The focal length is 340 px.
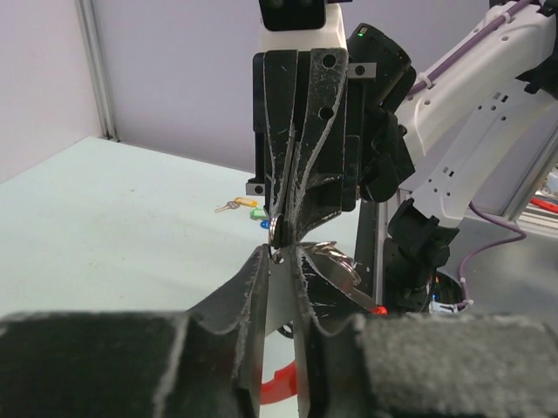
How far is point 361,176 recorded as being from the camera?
12.62 inches

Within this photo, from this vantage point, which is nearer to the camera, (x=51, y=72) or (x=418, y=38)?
(x=418, y=38)

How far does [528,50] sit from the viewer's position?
1.096 ft

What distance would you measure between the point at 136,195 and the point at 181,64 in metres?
0.322

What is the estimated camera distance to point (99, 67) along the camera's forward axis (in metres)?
0.813

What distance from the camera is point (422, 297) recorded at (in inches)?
21.25

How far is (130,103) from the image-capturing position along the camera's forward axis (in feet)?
2.829

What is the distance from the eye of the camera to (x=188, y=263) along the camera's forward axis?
55.5 cm

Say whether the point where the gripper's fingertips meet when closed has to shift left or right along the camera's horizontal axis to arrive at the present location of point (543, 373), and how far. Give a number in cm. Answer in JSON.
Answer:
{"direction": "right", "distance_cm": 2.6}

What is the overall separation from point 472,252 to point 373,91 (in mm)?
506

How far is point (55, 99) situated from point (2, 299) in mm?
478

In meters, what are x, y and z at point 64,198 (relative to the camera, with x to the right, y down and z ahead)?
(-0.421, -0.026, 0.651)

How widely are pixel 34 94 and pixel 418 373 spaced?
0.882 m

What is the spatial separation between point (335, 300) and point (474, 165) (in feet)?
1.381

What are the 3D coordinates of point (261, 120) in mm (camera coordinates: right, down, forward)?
(-13, -59, 220)

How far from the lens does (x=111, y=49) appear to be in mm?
794

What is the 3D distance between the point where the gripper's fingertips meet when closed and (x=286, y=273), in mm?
10

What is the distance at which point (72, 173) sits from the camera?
720 millimetres

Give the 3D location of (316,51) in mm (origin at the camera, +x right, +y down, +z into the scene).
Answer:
(20, -94, 200)

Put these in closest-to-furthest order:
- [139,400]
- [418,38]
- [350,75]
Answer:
1. [139,400]
2. [350,75]
3. [418,38]

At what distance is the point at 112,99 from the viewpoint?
0.868 metres

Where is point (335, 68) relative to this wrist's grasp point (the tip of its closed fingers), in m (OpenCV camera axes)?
(0.033, -0.101, 0.049)

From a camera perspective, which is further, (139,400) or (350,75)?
(350,75)

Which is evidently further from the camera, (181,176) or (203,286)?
(181,176)

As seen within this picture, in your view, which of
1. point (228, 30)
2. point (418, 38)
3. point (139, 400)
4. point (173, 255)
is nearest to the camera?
point (139, 400)

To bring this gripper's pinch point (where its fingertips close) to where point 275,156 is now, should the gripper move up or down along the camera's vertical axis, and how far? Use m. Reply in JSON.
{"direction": "up", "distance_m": 0.047}

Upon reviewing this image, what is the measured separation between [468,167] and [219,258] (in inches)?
15.55
